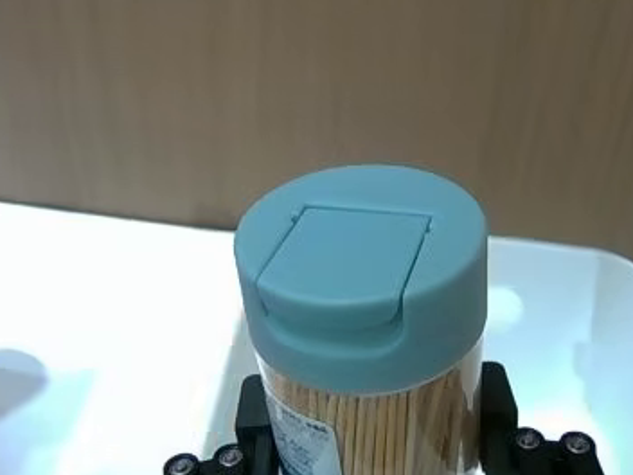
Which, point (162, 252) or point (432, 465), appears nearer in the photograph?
point (432, 465)

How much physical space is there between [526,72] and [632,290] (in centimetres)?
14.2

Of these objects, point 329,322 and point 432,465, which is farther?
point 432,465

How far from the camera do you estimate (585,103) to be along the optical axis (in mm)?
408

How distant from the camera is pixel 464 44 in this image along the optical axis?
39.6 cm

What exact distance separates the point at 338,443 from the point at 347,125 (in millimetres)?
338

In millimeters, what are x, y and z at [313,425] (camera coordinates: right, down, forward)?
(0, 32, 126)

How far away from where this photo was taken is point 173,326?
45.0 centimetres

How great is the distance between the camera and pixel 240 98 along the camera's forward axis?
1.463 feet

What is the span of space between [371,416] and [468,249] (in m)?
0.032

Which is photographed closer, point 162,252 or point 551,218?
point 551,218

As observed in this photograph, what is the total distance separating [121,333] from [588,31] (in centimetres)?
32.8

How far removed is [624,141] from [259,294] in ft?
1.209

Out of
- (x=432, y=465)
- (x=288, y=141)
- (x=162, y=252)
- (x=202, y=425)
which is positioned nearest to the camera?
(x=432, y=465)

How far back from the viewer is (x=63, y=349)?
435 mm

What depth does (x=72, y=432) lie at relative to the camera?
39.3 cm

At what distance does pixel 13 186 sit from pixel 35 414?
19.6 cm

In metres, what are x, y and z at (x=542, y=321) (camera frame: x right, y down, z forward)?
(0.116, 0.043, 0.362)

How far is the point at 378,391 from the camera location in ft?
0.383

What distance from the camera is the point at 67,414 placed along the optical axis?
0.401 metres

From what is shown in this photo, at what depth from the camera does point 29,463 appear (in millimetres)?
379

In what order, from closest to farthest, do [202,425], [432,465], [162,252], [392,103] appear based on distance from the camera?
[432,465] → [202,425] → [392,103] → [162,252]

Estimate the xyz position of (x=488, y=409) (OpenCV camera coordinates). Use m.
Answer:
(0.035, 0.035, 0.145)
